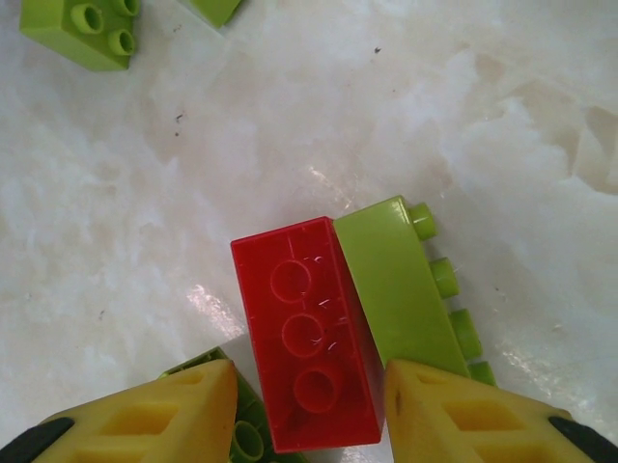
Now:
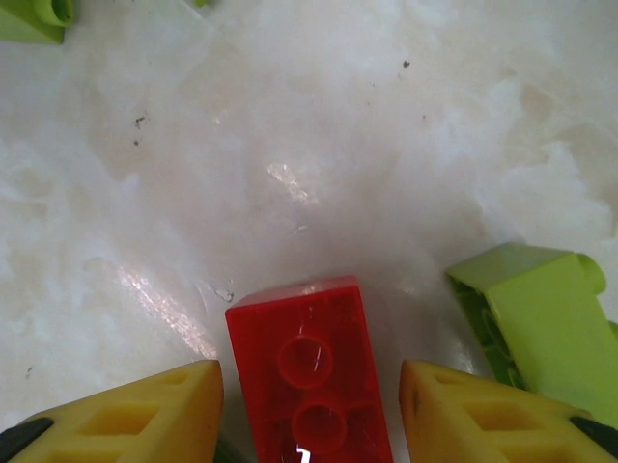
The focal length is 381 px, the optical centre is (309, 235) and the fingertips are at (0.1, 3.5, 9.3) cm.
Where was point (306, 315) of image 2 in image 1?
[290, 243]
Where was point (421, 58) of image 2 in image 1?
[389, 44]
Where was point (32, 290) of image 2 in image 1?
[104, 251]
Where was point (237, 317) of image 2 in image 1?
[239, 247]
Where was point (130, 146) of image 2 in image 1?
[173, 137]
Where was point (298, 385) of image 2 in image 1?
[288, 301]
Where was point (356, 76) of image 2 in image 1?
[338, 64]
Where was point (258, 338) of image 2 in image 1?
[255, 264]
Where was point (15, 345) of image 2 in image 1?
[92, 294]
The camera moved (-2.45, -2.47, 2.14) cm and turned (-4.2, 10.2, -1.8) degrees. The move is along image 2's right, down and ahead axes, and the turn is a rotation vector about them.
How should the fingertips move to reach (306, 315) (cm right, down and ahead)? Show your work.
In image 1: (290, 243)
Lens distortion: small
Corrected for the turn = (290, 243) rotated by (4.2, -10.2, 1.8) degrees = (221, 213)
Parallax in y = 213 − 315 = -102 px
Pixels from centre = 213 − 235 = -22 px
Depth = (focal length × move down − pixels from centre × move ahead) / parallax = (381 × (-2.47) − (-22) × 2.14) / (-102) = (-941.07 − (-47.08)) / (-102) = -893.99 / (-102) = 8.8 cm
Right of the camera = (x − centre x) × depth / focal length = (306 − 309) × 8.8 / 381 = -0.1 cm
Down from the camera = (y − centre y) × depth / focal length = (315 − 235) × 8.8 / 381 = 1.8 cm
From the fingertips = (right, down, depth) − fingertips = (-0.1, 1.8, 8.8) − (0.1, 3.5, 9.3) = (-0.2, -1.7, -0.5) cm
If I closed now, would that point be between the fingertips? maybe
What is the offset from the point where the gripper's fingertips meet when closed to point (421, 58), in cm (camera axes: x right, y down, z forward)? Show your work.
In image 1: (389, 44)
Lens distortion: small
Corrected for the turn = (389, 44) rotated by (4.2, -10.2, 1.8) degrees = (328, 14)
Parallax in x = 328 − 421 = -93 px
Pixels from centre = 328 − 309 = 19 px
Depth = (focal length × move right − pixels from centre × move ahead) / parallax = (381 × (-2.45) − 19 × 2.14) / (-93) = (-933.45 − 40.66) / (-93) = -974.11 / (-93) = 10.5 cm
Right of the camera = (x − centre x) × depth / focal length = (421 − 309) × 10.5 / 381 = 3.1 cm
Down from the camera = (y − centre y) × depth / focal length = (58 − 235) × 10.5 / 381 = -4.9 cm
From the fingertips = (right, down, depth) − fingertips = (3.1, -4.9, 10.5) − (0.1, 3.5, 9.3) = (3.0, -8.4, 1.2) cm
If I closed now, would that point be between the fingertips? no
